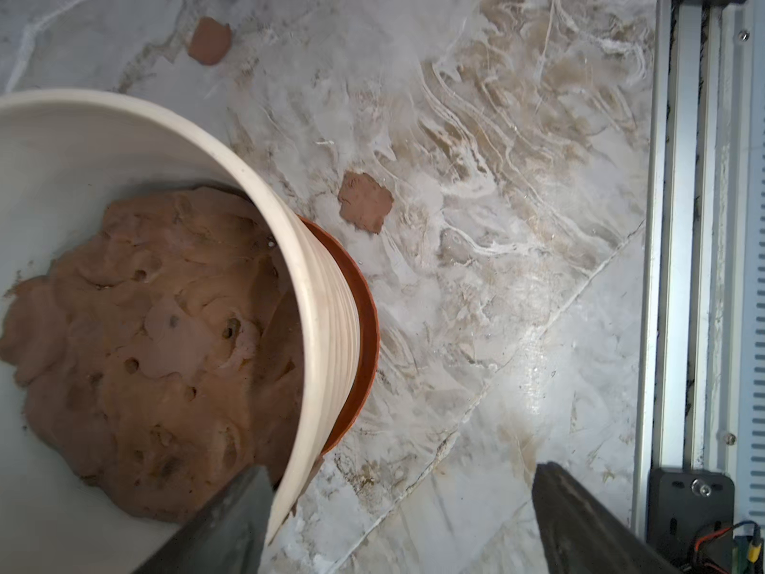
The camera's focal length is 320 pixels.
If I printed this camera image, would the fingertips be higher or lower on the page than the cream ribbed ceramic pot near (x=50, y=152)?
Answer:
lower
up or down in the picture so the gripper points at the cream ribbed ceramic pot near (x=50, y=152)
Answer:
up
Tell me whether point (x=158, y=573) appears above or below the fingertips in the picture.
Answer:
below
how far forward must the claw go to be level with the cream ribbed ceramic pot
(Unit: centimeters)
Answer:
roughly 10 cm
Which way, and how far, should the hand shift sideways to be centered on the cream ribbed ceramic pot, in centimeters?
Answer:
left by 16 cm
